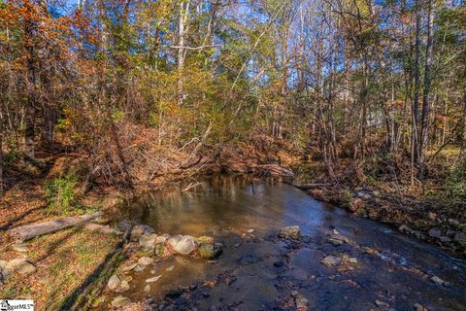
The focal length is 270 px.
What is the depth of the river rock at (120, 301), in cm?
467.2
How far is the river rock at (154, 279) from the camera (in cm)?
543.9
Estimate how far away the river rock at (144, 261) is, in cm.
605.5
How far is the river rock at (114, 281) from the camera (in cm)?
513.9
